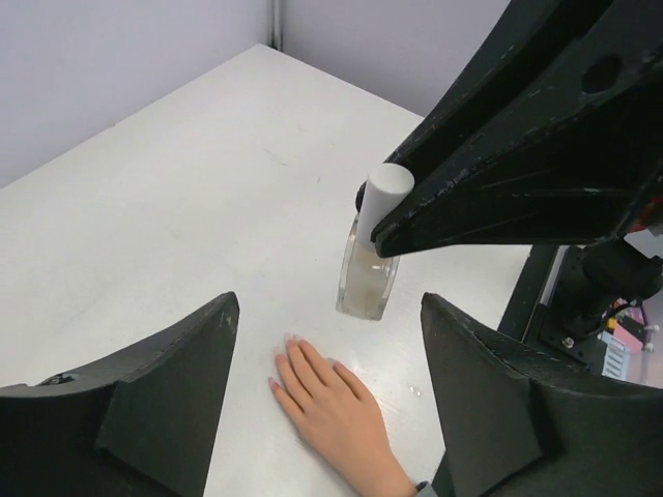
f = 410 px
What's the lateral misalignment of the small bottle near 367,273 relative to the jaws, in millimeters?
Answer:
right 14
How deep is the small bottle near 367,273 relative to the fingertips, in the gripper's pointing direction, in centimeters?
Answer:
0.8
